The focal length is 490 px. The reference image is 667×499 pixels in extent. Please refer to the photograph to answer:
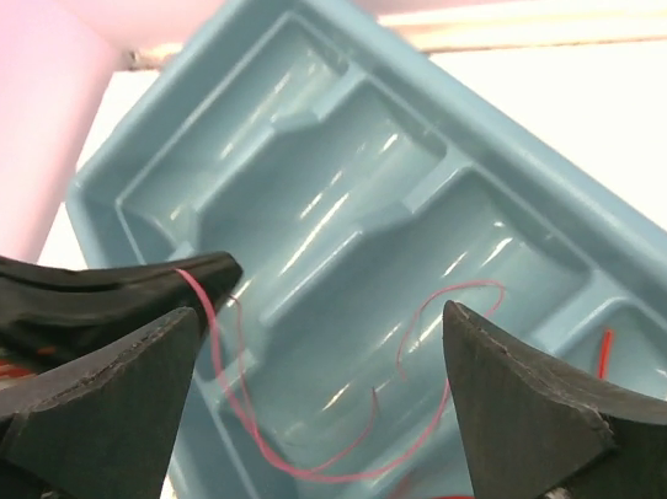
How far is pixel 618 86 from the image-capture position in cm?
33.7

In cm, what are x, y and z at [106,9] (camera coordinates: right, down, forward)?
(-27.2, -28.9, 58.1)

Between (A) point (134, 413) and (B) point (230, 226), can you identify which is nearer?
(A) point (134, 413)

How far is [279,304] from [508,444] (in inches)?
9.19

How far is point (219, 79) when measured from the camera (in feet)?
1.474

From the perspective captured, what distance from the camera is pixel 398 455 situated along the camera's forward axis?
252mm

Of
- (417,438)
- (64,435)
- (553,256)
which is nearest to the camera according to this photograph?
(64,435)

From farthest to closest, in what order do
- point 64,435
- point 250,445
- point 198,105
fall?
point 198,105 → point 250,445 → point 64,435

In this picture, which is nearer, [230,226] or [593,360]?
[593,360]

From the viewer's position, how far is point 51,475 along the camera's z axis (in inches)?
2.85

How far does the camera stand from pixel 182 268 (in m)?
0.237

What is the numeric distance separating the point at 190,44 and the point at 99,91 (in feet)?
1.023

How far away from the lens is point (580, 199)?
0.232m

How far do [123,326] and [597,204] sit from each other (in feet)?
0.717

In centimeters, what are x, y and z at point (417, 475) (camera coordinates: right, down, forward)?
(4.6, 12.3, 26.2)

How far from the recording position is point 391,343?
340 mm

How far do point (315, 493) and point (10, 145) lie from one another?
0.546m

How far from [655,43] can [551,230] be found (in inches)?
7.01

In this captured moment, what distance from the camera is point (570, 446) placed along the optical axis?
0.069m

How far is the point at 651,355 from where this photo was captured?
262mm

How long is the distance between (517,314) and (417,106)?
15.1 cm

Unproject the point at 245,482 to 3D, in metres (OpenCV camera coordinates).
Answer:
(-0.058, 0.153, 0.316)

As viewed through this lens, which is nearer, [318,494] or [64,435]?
[64,435]
